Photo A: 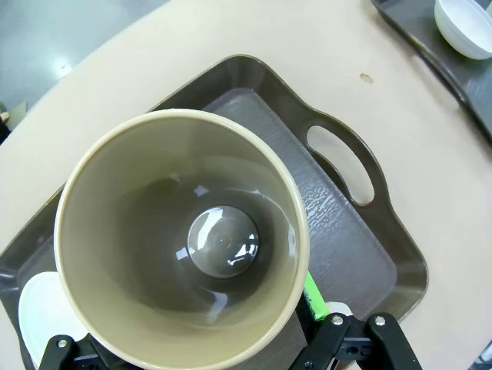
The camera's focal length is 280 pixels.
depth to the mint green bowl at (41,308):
7.6 in
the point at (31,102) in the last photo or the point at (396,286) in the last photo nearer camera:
The point at (396,286) in the last photo
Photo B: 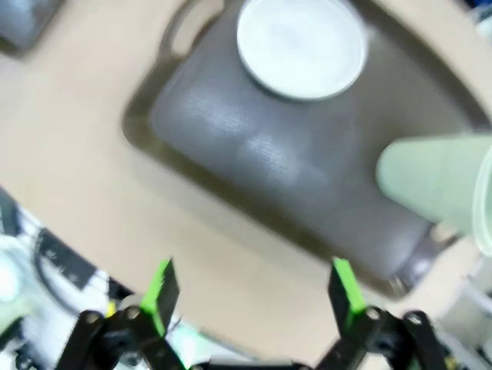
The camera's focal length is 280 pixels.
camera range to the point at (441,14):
10.5 in
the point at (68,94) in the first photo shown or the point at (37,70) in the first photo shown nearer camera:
The point at (68,94) in the first photo shown
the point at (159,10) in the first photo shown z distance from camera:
12.0 in
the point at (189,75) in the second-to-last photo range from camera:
11.0 in
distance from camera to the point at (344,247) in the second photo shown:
11.9 in
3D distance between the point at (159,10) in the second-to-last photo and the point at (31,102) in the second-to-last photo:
61.5 in
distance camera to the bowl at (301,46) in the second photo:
9.8 in
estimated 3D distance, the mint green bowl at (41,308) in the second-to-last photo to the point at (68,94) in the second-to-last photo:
9.8 in
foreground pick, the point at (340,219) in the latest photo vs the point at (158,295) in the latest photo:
The point at (158,295) in the latest photo
